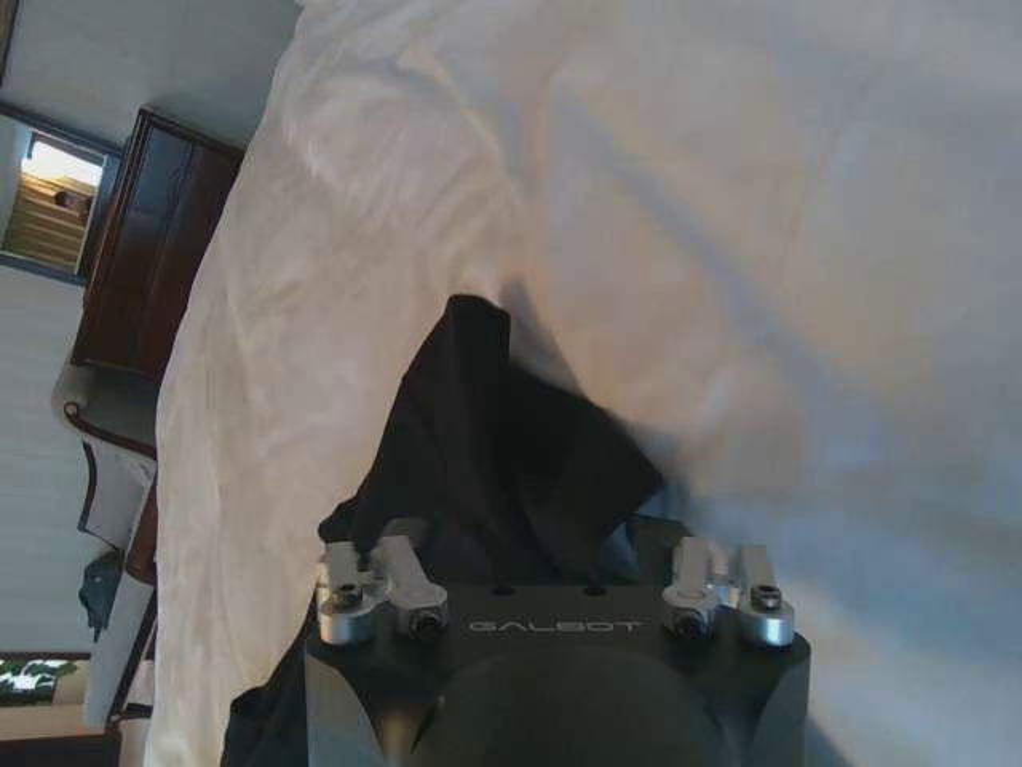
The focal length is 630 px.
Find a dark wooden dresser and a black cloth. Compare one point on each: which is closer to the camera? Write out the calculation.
Dark wooden dresser: pixel (176, 179), depth ≈ 255.3 cm
Black cloth: pixel (519, 475), depth ≈ 27.0 cm
Compare the depths: 27.0 < 255.3
Closer to the camera: black cloth
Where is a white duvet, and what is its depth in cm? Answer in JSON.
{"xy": [740, 214], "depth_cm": 22.2}
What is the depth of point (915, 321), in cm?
16.8
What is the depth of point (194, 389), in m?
1.033
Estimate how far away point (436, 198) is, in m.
0.450
